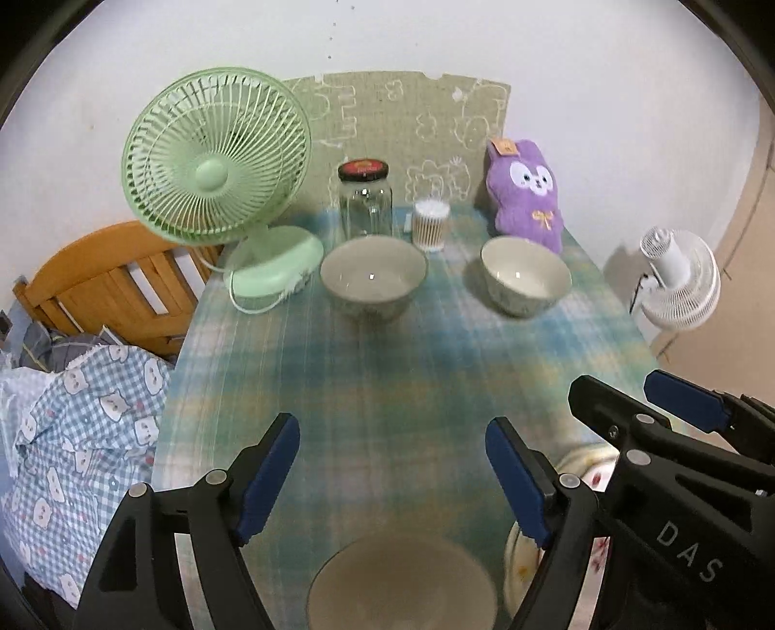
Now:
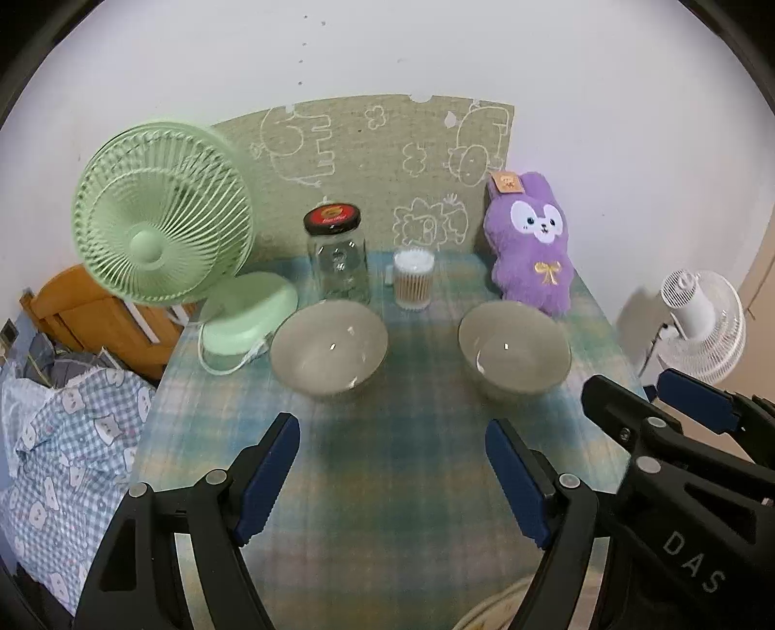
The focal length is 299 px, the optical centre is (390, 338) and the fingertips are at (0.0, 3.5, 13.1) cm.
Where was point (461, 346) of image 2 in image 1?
[485, 266]
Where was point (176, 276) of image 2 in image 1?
[232, 205]
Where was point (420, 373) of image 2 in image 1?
[445, 299]
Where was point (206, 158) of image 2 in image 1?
[270, 96]
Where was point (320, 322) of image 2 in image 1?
[360, 254]
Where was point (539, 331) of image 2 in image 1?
[544, 261]
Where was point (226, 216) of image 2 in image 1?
[288, 146]
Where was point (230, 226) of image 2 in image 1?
[291, 155]
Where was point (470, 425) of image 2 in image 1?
[494, 337]
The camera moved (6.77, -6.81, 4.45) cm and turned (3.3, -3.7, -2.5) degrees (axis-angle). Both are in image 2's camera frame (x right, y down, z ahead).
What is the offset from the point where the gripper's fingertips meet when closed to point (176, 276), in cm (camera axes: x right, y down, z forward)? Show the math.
Match in image 1: (232, 205)
Lens distortion: too large to triangulate
Depth ≈ 23.4 cm
Right of the camera ≈ -21.2 cm
Down from the camera ≈ -6.1 cm
From the fingertips = (right, down, depth) - fingertips = (-21.2, -6.1, 23.4) - (0.0, 3.5, 13.1) = (-21.2, -9.6, 10.3) cm
Between the fingers? no
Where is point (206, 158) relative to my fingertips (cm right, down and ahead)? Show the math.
Match in image 1: (270, 96)
Lens distortion: too large to triangulate
Depth ≈ 17.9 cm
Right of the camera ≈ -15.3 cm
Down from the camera ≈ -14.9 cm
From the fingertips = (right, down, depth) - fingertips = (-15.3, -14.9, 17.9) - (0.0, 3.5, 13.1) = (-15.3, -18.4, 4.8) cm
Between the fingers? no
